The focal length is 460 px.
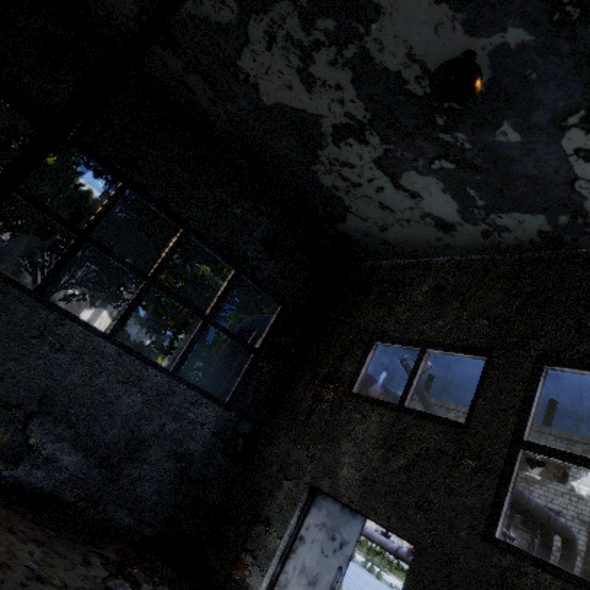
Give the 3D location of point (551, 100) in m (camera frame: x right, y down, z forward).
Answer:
(2.88, -2.18, 4.84)

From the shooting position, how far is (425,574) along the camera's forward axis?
19.4ft

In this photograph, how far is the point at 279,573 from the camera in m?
7.88

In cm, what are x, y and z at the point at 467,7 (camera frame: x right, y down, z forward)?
(178, -295, 441)

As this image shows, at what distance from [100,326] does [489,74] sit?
2866 centimetres

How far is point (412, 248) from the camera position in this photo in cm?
916

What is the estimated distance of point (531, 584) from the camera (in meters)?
5.04

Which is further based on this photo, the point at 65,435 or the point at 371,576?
the point at 371,576

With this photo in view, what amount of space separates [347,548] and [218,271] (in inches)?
358

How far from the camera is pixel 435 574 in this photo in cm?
583

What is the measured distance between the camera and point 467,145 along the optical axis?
6038 millimetres

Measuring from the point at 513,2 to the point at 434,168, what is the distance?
279cm

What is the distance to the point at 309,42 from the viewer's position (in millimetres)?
5836

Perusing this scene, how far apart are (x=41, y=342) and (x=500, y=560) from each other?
6.99 meters

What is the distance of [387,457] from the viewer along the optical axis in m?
7.28

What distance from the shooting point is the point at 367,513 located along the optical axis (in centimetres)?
701

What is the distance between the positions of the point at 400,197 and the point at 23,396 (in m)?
6.75

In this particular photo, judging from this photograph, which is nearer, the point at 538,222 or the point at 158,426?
the point at 538,222

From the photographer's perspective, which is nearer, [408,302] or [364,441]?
[364,441]

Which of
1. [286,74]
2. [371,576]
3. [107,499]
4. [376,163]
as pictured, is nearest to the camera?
[286,74]

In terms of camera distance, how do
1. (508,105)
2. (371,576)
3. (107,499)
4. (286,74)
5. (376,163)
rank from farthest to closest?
(371,576)
(107,499)
(376,163)
(286,74)
(508,105)

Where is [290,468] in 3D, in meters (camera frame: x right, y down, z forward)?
(-0.03, 3.10, 8.72)

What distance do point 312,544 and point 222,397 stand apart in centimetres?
349
